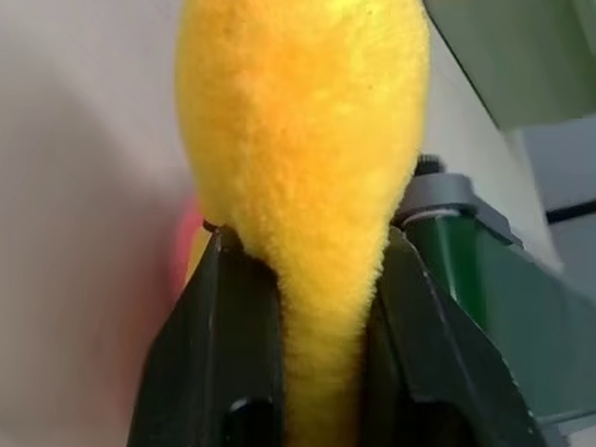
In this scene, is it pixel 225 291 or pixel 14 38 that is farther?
pixel 14 38

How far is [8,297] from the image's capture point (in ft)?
0.447

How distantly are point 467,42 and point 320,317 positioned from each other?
1.990ft

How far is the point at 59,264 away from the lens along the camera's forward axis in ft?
0.494

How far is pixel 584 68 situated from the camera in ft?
2.078

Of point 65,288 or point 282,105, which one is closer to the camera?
point 282,105

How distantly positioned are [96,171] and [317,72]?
4.84 inches

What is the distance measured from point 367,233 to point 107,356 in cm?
10.8

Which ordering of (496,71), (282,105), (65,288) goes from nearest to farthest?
(282,105) → (65,288) → (496,71)

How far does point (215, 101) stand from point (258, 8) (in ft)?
0.039

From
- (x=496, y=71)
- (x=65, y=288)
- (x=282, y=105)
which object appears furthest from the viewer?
(x=496, y=71)

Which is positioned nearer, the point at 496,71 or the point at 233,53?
the point at 233,53

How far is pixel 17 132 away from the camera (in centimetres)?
15.3

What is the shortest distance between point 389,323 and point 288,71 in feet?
0.100

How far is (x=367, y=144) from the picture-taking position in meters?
0.067

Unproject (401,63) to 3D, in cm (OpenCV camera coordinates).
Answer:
(1.2, -1.8, 6.8)

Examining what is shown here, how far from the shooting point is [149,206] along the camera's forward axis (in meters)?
0.185

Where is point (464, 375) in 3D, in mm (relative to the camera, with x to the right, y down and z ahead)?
(17, 16, 65)

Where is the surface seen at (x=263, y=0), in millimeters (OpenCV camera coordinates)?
(-4, -25, 65)

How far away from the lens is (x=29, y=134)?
0.511ft

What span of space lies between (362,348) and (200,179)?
29 millimetres

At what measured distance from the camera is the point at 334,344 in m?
0.071

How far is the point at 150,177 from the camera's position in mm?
189
